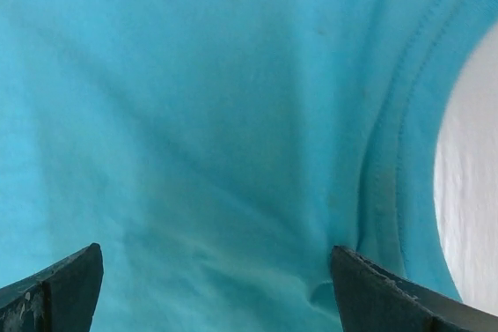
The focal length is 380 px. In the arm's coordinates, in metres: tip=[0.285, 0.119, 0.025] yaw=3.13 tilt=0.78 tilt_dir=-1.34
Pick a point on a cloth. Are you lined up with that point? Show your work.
Cloth: at (194, 128)
Going straight down, the gripper lands at: (223, 247)
Error right in the picture ≈ -0.013 m
Error up in the picture ≈ 0.050 m
Picture right, in the arm's axes = (cos(yaw), sin(yaw)) = (cos(3.13), sin(3.13)) = (-1.000, 0.012)
Picture up, in the arm's axes = (-sin(yaw), cos(yaw)) = (-0.012, -1.000)
Move = error right * picture right + error up * picture up = -0.013 * (-1.000, 0.012) + 0.050 * (-0.012, -1.000) = (0.012, -0.050) m
New position = tip + move = (0.285, 0.119) + (0.012, -0.050) = (0.297, 0.069) m
Distance to move = sqrt(0.012^2 + (-0.050)^2) = 0.051 m
Lined up (within 0.02 m)? 0.051 >= 0.02, so no
